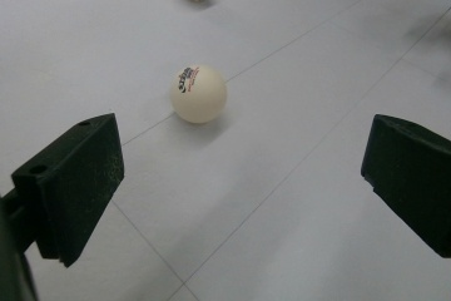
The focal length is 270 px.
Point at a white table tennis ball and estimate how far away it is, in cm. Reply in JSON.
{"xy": [198, 90], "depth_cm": 17.2}
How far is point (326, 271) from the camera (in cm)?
14.6
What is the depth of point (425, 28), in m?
0.340
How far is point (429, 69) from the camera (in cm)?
28.2
